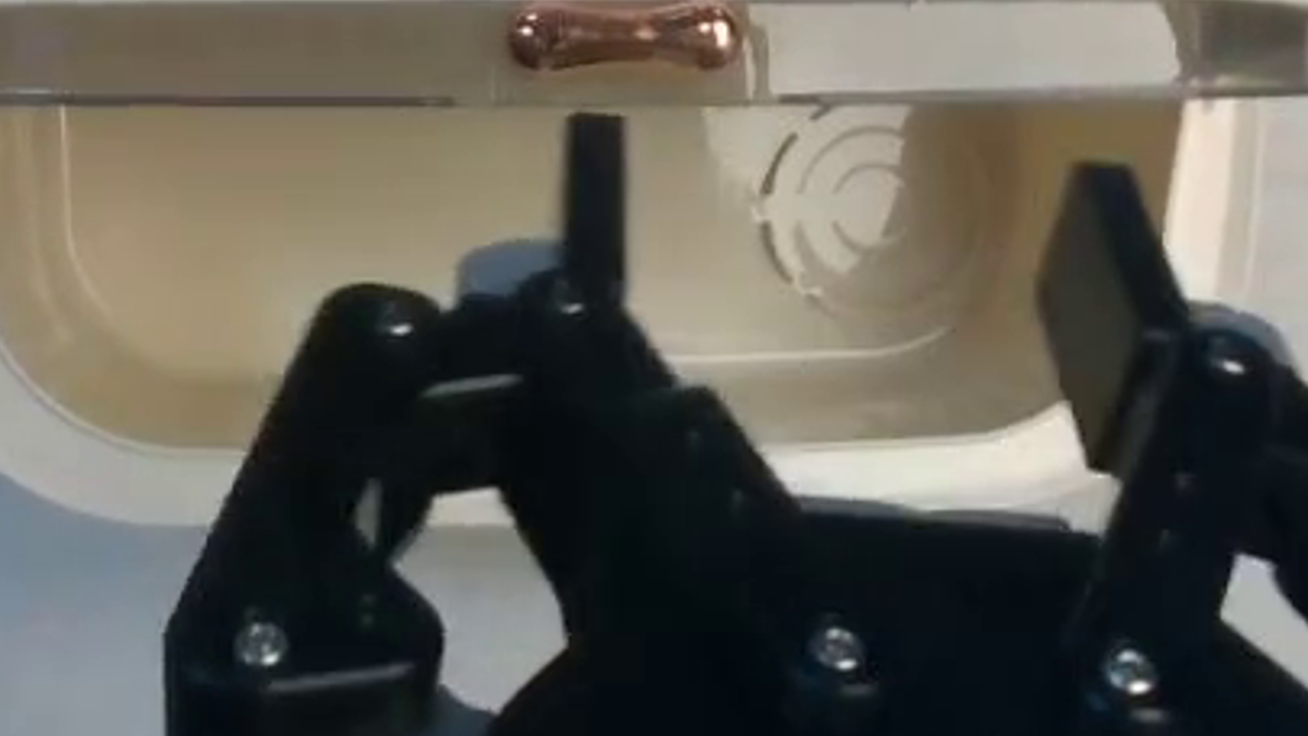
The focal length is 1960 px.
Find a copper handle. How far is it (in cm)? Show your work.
Position in the image: (553, 40)
Endpoints: (508, 38), (741, 38)
Apparent span = 741 − 508 = 233 px
Real span ≈ 4.3 cm
Distance = focal length × real span / apparent span = 1960 × 4.3 / 233 = 36.2 cm
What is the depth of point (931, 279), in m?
0.64
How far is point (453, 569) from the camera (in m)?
0.66
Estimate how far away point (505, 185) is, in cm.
62.9
